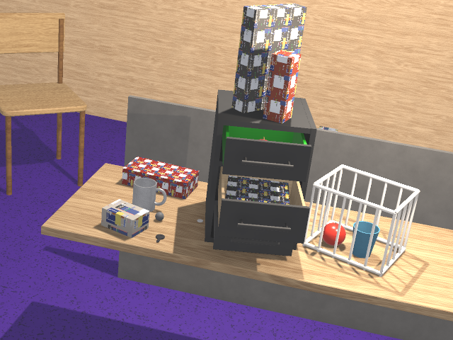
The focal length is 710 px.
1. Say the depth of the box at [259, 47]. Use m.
1.99
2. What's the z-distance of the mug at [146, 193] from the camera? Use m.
2.23
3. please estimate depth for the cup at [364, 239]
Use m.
2.11
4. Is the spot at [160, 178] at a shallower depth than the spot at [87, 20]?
yes
